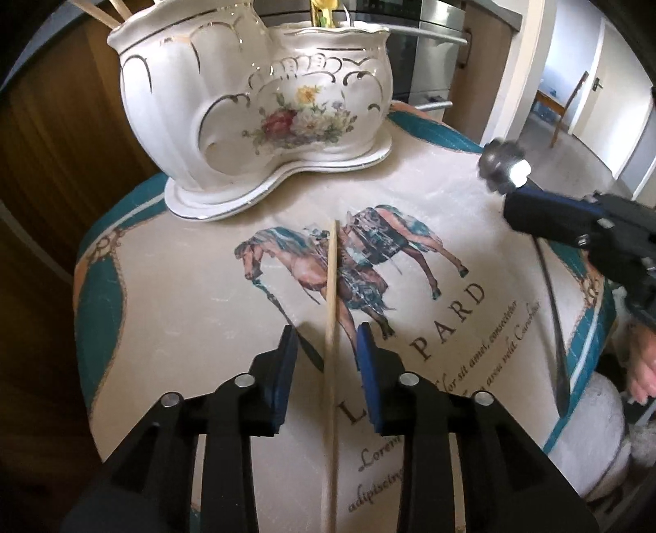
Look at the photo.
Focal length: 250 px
**Question:** From where this photo was taken, how far away is the white floral ceramic holder at column 263, row 111? Give it in mm. Tell me briefly.
**Answer:** Depth: 110 mm.

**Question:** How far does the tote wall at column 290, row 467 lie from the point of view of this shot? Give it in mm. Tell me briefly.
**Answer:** There isn't a tote wall in this view.

**Question:** Do you see a horse-print cloth anywhere? Reply YES or NO.
**Answer:** YES

